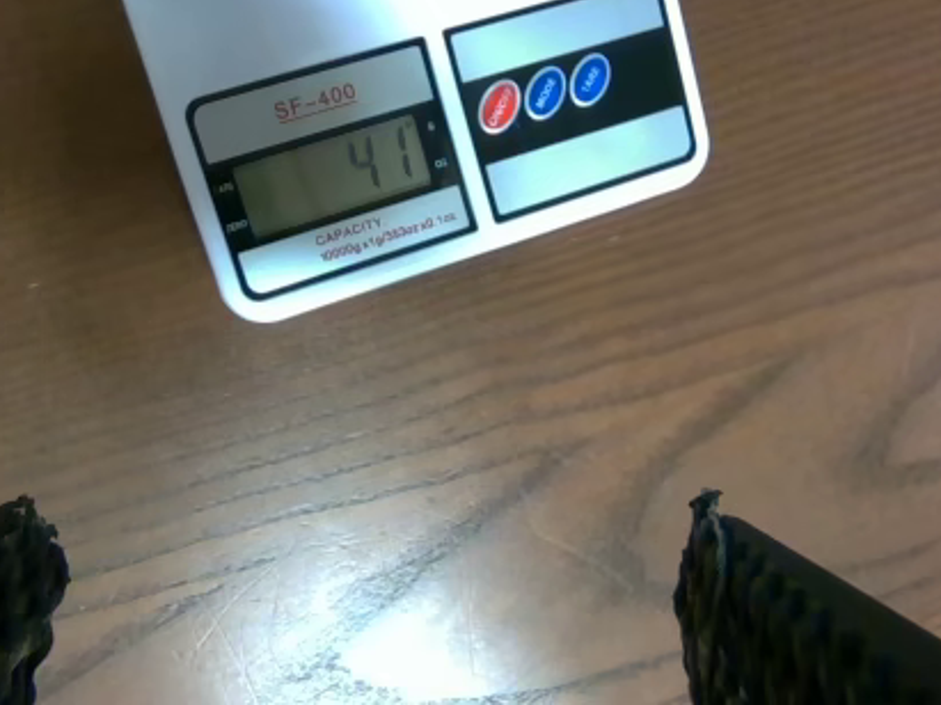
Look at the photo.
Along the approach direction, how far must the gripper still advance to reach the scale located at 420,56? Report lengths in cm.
14.1
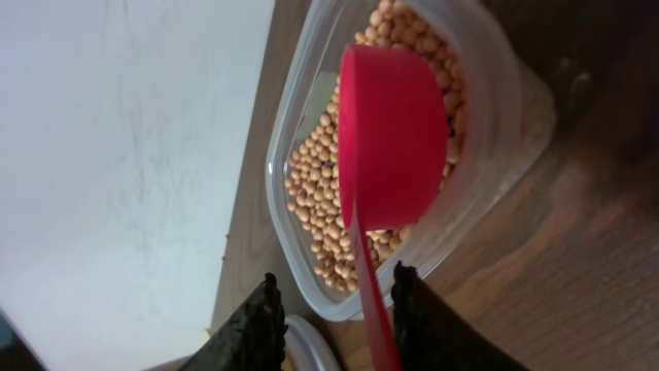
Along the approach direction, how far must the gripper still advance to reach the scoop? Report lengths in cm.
3.1
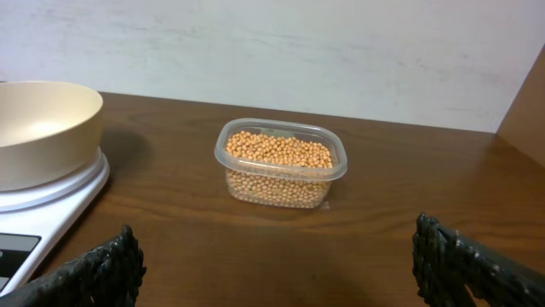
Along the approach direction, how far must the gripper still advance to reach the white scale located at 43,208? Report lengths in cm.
15.4
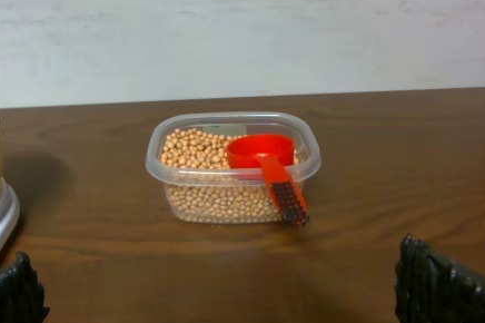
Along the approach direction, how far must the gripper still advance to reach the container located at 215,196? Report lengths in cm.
20.7
